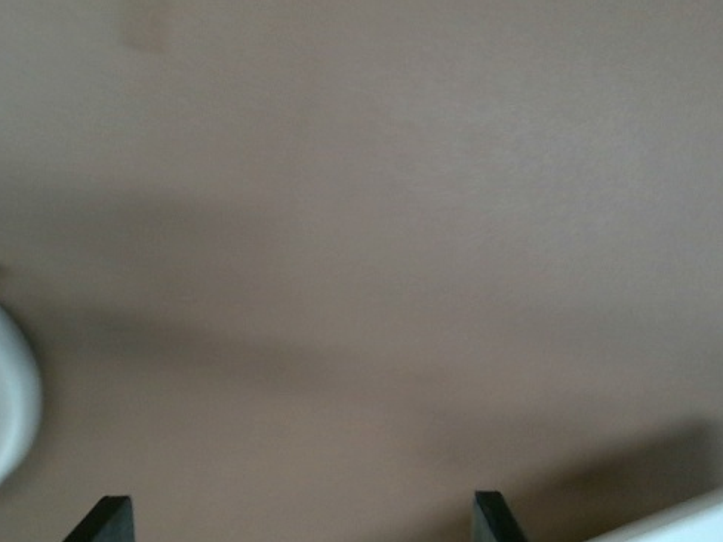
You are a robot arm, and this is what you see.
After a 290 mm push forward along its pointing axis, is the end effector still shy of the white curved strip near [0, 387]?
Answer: No
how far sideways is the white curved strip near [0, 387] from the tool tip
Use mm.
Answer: Left by 190 mm
